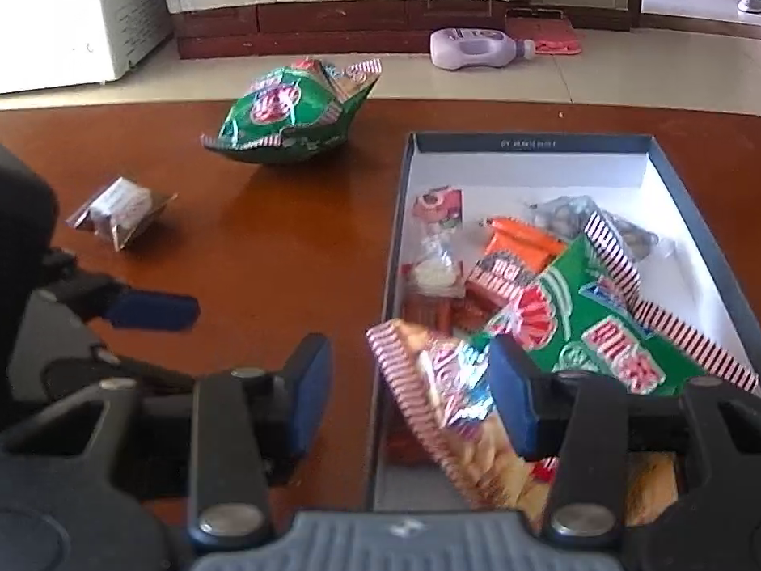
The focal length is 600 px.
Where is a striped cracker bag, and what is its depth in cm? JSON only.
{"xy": [449, 391], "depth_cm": 21.3}
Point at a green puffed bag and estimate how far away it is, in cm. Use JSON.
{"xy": [287, 116], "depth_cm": 41.1}
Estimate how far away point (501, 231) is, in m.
0.315
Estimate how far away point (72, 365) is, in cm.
14.7
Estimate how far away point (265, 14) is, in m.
1.896
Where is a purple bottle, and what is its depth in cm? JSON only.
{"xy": [481, 48], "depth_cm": 176.1}
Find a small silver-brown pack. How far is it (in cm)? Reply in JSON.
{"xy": [121, 209], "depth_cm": 36.0}
